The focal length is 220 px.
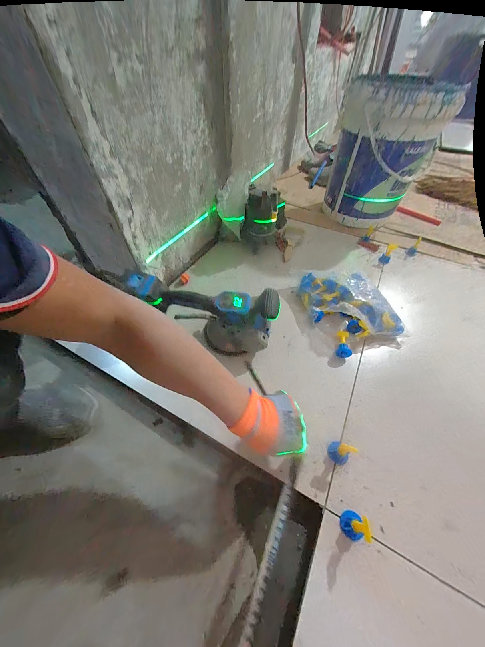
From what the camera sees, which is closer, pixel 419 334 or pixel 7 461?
pixel 7 461

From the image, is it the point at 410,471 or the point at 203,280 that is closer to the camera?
the point at 410,471

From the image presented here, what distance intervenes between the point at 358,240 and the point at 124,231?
69.1cm

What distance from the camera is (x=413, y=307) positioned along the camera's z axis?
0.594 metres

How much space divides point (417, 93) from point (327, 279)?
44.6 cm

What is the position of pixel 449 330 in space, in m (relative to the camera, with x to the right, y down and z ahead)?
(0.512, 0.017, 0.554)

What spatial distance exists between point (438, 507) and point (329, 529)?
0.173 m

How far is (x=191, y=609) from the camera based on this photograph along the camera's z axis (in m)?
0.303

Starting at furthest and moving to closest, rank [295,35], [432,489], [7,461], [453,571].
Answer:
1. [295,35]
2. [7,461]
3. [432,489]
4. [453,571]

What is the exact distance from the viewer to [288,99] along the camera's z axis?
874 mm

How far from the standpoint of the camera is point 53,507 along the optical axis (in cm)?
36.6

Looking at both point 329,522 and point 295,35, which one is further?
point 295,35

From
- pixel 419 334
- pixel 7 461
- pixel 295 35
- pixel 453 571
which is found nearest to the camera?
pixel 453 571

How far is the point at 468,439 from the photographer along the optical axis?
400mm

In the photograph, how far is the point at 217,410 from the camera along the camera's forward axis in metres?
0.285

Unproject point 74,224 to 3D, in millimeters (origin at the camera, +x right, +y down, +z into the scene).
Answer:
(-363, -213, 484)

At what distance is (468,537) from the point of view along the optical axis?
322mm

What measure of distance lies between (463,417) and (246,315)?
456mm

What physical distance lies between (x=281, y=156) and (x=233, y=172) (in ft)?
1.507

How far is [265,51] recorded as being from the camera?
67.5cm

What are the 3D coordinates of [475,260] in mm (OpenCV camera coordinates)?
(715, -193, 687)

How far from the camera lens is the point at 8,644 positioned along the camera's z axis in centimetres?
27.8

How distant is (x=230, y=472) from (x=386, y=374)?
370 millimetres
